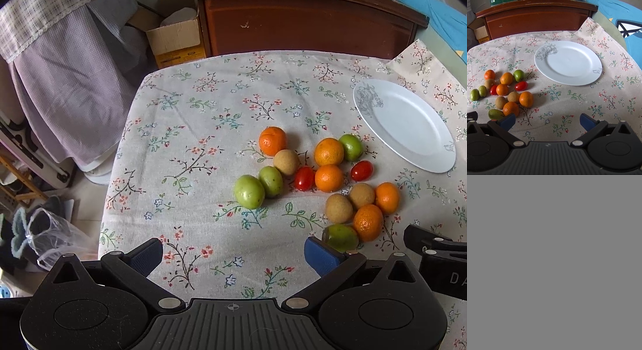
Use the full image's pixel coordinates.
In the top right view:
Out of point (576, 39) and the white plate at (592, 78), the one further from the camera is point (576, 39).
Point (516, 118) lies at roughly 19.1 cm from the camera.
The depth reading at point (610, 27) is 26.2 cm.
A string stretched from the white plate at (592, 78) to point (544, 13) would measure 30.7 cm.
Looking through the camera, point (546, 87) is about 24.0 cm away.
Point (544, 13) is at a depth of 31.7 cm.
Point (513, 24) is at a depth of 32.9 cm.
